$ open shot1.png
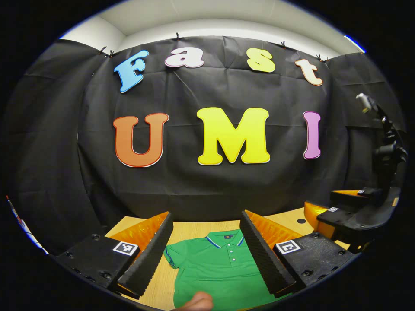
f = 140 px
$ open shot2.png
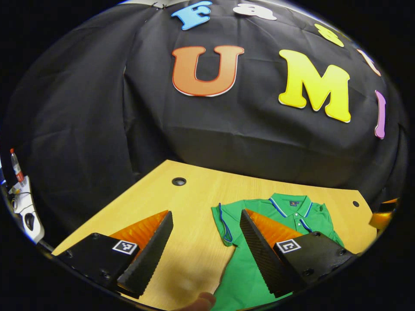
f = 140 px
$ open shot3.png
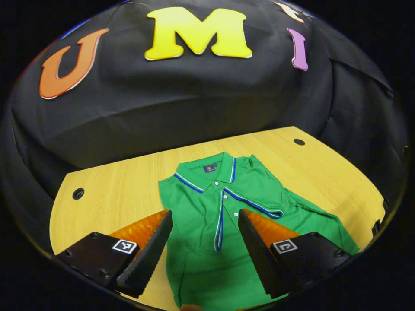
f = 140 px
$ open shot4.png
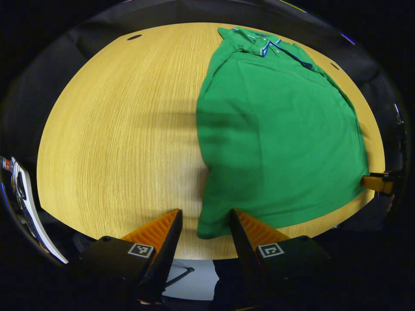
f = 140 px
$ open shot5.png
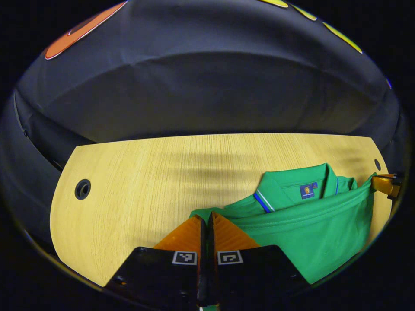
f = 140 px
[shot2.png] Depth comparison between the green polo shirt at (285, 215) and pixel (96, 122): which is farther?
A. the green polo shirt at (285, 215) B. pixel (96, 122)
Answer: B
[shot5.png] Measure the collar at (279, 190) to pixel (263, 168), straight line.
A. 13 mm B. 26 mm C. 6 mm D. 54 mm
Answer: D
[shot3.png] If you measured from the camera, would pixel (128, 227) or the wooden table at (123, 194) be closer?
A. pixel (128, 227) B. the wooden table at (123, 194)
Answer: A
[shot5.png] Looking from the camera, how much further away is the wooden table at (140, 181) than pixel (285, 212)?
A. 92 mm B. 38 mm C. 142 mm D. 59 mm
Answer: D
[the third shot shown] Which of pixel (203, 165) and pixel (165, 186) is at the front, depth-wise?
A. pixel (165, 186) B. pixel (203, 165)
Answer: A
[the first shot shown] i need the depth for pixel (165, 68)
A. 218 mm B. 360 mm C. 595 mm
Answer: C
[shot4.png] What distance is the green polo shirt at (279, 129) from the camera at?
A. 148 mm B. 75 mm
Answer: A
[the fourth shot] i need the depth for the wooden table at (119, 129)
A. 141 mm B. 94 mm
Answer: A
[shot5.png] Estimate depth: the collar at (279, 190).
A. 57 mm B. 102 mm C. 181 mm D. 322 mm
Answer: C
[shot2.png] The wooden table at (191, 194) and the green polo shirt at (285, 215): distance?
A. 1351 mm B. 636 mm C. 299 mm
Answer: C
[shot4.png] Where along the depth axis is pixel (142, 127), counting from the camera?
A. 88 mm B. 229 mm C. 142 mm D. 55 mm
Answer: C
